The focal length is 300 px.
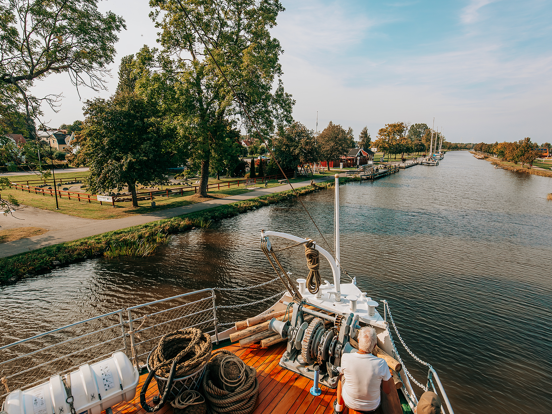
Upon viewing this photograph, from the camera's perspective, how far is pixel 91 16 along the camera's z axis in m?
17.1

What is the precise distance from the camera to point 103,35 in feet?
58.3

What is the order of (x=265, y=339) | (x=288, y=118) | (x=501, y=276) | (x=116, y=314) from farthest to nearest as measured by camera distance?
(x=288, y=118) > (x=501, y=276) > (x=116, y=314) > (x=265, y=339)

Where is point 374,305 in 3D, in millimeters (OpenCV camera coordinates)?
(1993, 1987, 6060)

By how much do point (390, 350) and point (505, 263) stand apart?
13832 millimetres

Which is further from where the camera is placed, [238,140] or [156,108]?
[238,140]

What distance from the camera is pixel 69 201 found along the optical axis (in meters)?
26.2

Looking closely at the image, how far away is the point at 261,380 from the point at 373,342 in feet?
7.50

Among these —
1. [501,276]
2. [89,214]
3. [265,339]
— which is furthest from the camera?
[89,214]

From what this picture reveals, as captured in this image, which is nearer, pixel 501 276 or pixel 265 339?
pixel 265 339

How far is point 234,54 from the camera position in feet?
81.7

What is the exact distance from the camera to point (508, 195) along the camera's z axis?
119ft

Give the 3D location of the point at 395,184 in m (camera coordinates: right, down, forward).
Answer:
(19.21, -3.65, 48.41)

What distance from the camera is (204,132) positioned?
2415 centimetres

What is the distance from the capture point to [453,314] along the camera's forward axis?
429 inches

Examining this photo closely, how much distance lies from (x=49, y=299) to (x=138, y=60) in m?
19.8

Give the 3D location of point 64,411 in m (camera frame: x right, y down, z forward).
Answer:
(-2.47, 2.40, 3.59)

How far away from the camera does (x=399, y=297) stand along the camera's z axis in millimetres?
12049

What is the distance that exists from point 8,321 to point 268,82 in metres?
22.8

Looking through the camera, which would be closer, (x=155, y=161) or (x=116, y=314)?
(x=116, y=314)

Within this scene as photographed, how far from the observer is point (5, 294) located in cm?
1206

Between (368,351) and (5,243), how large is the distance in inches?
751

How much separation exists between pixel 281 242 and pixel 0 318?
42.3 feet
